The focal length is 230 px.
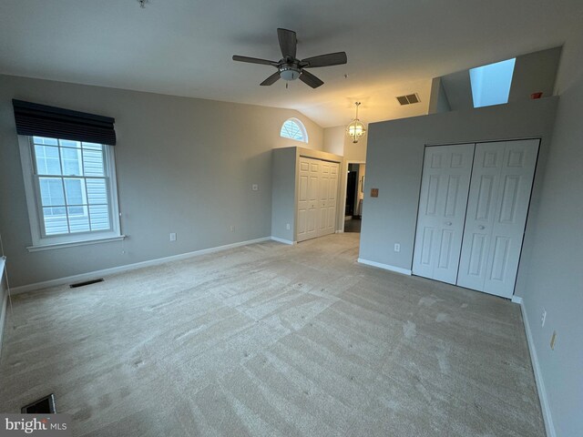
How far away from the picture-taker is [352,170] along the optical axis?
8812 mm

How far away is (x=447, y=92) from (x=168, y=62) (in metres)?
4.89

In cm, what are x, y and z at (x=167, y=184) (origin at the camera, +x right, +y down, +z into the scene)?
(-215, -59, 401)

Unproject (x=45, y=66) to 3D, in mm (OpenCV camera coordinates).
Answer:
(-2725, -1687, 2568)

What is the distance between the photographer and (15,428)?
1171mm

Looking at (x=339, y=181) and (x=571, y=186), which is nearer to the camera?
(x=571, y=186)

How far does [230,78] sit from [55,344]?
3.66 meters

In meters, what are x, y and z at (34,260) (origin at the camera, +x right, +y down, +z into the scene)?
(-3.32, 0.55, 2.99)

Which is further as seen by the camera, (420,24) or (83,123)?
(83,123)

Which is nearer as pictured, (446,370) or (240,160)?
(446,370)

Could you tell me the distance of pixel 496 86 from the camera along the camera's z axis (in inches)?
186

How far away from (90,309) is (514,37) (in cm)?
568

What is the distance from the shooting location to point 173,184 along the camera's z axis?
409 centimetres

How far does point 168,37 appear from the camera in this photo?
7.61 feet

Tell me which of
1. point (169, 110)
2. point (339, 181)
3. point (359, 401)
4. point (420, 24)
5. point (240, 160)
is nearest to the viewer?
point (359, 401)

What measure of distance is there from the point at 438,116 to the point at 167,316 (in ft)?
14.5

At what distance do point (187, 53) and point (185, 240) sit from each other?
300 cm

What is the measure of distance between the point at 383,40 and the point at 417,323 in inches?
124

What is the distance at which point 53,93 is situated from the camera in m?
2.91

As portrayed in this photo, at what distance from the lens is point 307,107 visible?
5809 mm

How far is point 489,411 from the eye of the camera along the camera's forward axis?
1.53 m

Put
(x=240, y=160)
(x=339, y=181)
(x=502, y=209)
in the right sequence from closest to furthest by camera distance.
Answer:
(x=502, y=209)
(x=240, y=160)
(x=339, y=181)

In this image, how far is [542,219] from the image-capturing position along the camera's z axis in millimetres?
2562
